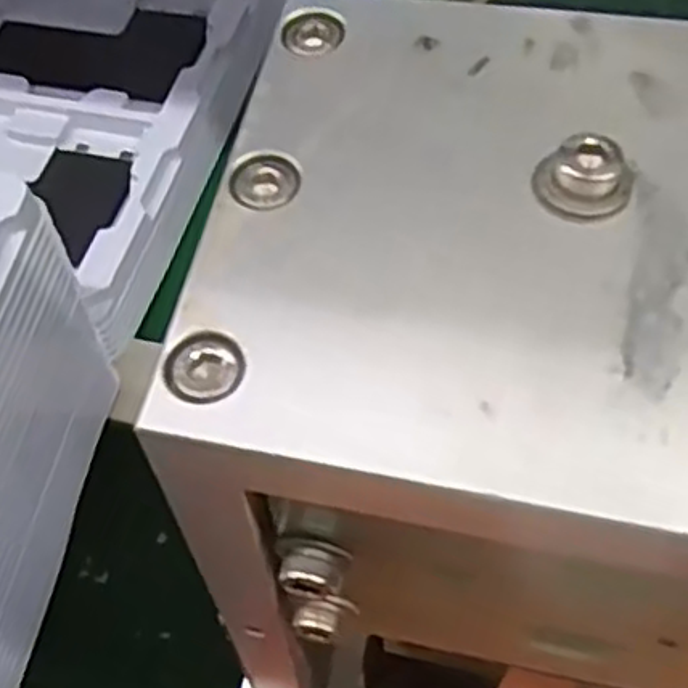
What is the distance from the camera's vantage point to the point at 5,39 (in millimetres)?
467

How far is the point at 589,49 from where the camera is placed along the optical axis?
5.52 inches

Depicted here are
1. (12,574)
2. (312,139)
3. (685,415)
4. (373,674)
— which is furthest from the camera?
(12,574)

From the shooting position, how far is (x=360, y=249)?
123mm

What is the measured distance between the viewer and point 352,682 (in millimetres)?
222

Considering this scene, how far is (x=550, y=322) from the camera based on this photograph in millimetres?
117

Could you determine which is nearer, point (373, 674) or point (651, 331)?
point (651, 331)

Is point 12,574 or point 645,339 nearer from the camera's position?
point 645,339

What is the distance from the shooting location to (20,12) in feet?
1.570

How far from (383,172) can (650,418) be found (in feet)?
0.153

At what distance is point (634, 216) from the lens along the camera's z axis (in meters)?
0.124

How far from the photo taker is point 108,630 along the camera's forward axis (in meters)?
0.347

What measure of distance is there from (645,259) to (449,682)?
0.135 meters

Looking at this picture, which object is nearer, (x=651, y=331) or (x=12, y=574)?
(x=651, y=331)

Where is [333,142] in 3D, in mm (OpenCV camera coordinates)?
(-2, -28, 131)

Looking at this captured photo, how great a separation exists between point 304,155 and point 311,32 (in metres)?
0.027

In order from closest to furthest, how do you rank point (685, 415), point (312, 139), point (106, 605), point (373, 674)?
point (685, 415)
point (312, 139)
point (373, 674)
point (106, 605)

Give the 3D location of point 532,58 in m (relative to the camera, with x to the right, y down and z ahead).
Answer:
(0.027, -0.041, 0.140)

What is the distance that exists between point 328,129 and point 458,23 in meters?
0.029

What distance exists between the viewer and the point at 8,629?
317 mm

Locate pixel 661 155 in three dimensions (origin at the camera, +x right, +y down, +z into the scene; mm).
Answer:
(41, -25, 130)
